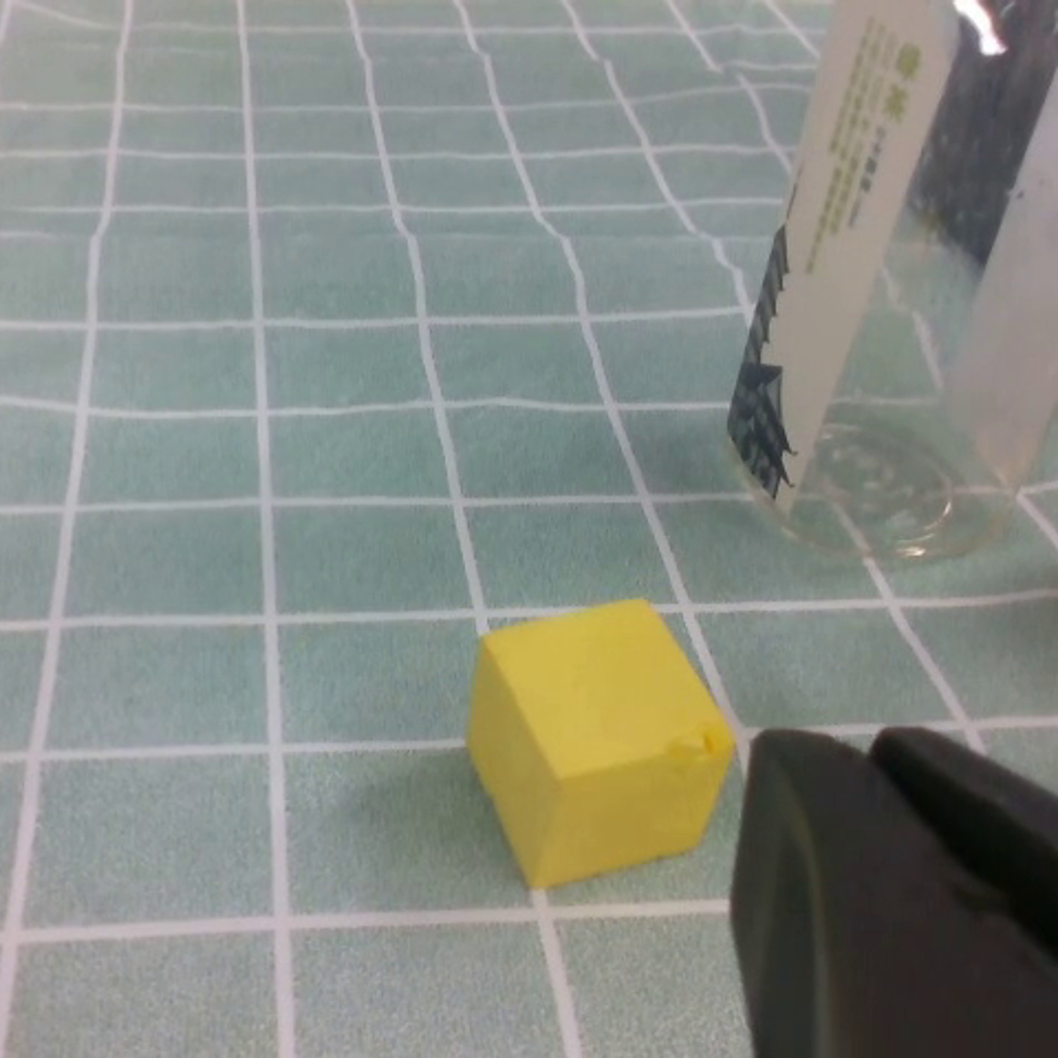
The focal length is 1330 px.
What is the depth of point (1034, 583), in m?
0.313
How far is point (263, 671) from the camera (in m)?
0.286
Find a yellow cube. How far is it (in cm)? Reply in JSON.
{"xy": [600, 739], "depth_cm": 22.7}
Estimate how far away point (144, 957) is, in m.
0.235
